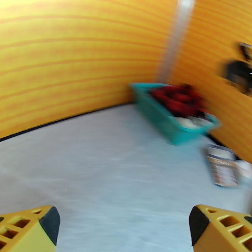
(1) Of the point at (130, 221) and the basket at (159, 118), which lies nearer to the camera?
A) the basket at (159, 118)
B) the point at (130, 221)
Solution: B
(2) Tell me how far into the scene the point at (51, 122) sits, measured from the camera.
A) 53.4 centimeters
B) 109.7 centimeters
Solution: A
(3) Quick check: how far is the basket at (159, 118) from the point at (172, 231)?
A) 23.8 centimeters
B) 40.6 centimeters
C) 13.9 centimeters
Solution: B
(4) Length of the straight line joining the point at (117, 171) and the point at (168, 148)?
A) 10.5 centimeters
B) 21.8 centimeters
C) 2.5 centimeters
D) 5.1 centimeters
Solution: B
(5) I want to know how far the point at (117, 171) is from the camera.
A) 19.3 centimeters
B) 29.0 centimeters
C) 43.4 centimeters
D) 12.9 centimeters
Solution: C
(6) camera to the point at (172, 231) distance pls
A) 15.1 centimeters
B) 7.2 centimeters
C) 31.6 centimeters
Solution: C
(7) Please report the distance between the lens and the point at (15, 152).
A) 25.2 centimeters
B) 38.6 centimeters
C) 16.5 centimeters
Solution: B
